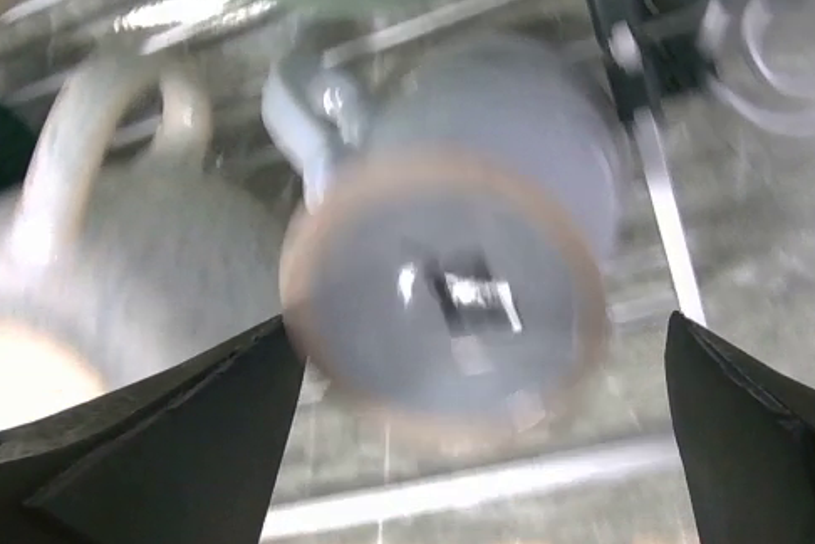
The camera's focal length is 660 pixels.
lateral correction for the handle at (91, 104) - Left: 4 inches.
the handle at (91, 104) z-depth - 6 inches.
